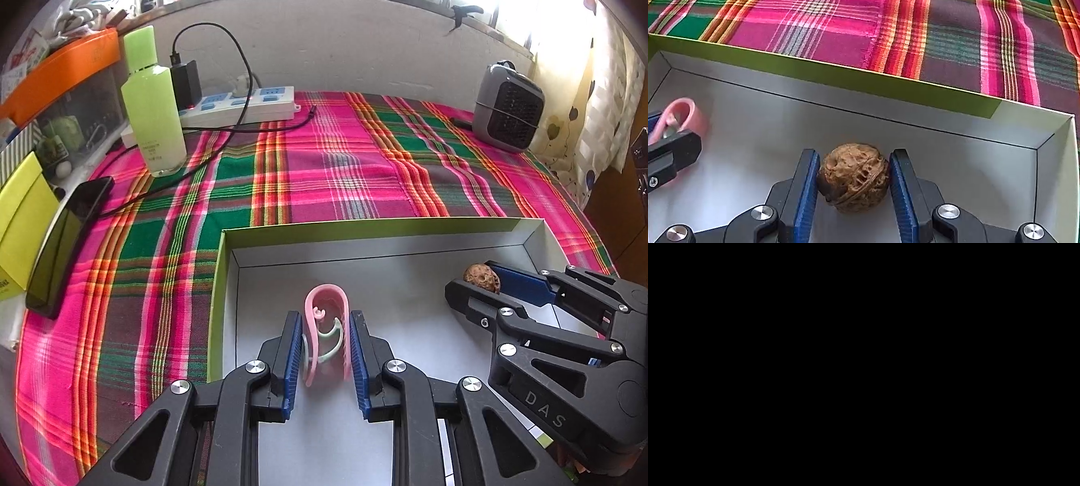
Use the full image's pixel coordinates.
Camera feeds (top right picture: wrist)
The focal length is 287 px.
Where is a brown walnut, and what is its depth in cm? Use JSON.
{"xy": [854, 177], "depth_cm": 10.3}
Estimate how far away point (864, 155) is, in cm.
11.0
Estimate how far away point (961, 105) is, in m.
0.115
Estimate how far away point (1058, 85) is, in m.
0.148
